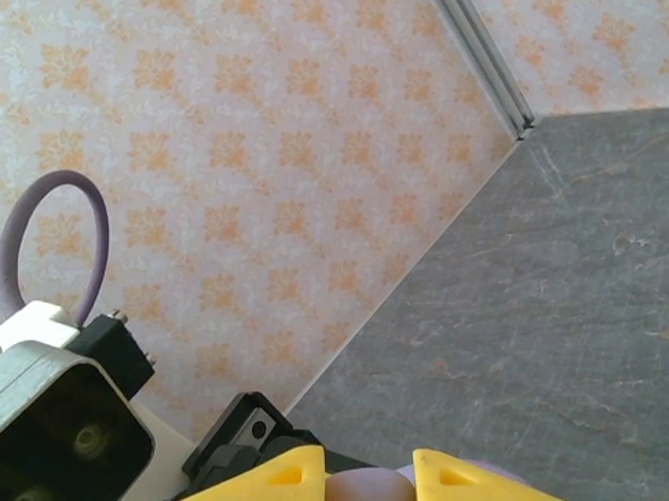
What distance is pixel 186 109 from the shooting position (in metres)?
0.683

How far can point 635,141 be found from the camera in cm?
64.2

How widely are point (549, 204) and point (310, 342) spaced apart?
1.283 ft

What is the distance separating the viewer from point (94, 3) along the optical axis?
0.624 metres

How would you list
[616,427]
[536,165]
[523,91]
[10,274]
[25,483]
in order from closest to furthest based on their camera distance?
[25,483] < [10,274] < [616,427] < [536,165] < [523,91]

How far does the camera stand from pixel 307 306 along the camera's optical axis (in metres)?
0.795

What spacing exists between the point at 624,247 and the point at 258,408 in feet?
1.564

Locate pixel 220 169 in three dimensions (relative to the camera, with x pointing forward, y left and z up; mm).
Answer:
(712, 145, 103)

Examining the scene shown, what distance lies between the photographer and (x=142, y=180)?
26.51 inches

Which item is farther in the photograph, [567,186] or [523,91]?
[523,91]

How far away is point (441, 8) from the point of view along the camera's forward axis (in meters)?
0.813

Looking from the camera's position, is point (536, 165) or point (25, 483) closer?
point (25, 483)

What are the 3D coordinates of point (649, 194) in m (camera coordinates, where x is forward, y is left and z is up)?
(0.564, -0.343, 0.061)

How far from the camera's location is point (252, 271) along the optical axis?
0.751m

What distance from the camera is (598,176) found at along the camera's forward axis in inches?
25.26

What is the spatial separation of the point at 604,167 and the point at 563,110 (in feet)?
0.695

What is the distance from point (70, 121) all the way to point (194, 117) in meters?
0.137

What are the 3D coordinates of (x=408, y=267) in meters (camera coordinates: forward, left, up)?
(0.862, -0.119, -0.028)

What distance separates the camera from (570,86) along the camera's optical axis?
2.559 feet

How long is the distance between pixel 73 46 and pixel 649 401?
0.673m

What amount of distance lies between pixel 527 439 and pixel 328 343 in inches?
16.14

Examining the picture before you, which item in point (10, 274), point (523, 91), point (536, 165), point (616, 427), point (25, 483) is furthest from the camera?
point (523, 91)

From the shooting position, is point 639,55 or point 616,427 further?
point 639,55
